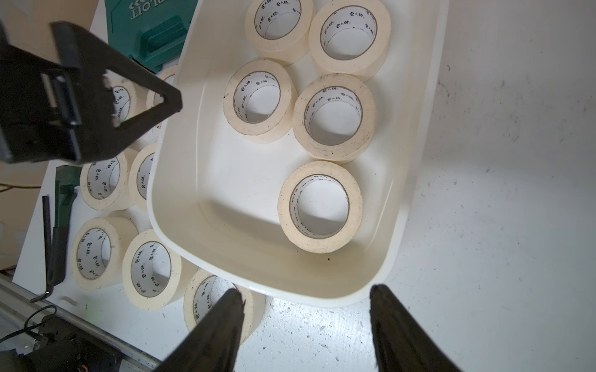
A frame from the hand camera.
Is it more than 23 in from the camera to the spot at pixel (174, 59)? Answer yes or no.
no
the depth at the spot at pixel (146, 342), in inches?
about 13.9 in
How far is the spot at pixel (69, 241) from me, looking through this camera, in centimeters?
about 42.8 cm
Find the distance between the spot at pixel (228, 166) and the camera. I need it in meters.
about 0.358 m
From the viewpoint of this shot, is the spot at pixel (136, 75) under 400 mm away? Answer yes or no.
yes
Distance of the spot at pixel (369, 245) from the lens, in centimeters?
about 27.6 cm
